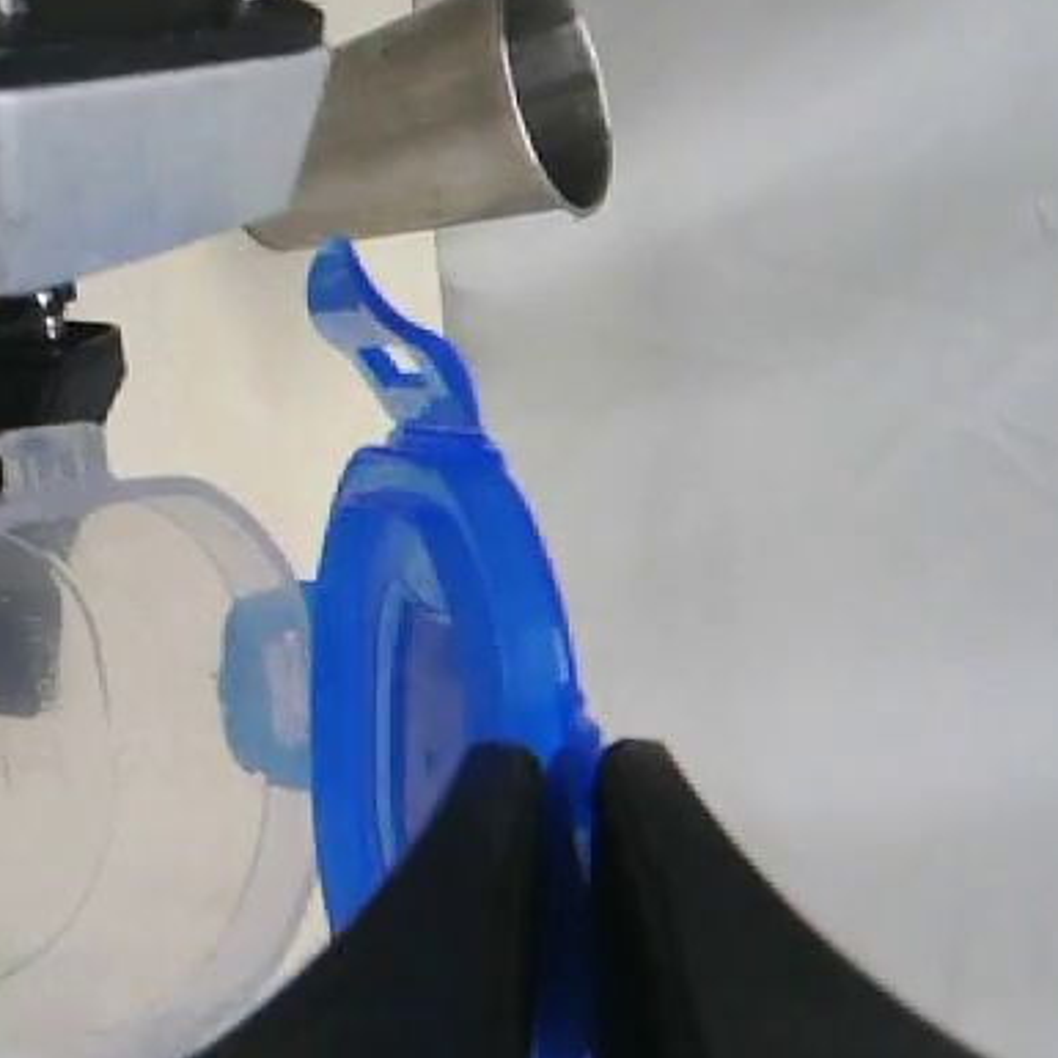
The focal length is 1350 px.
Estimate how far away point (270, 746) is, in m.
0.20
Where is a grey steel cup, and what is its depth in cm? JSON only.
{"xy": [465, 114], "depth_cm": 43.5}
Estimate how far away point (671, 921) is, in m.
0.08
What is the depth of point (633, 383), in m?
0.59
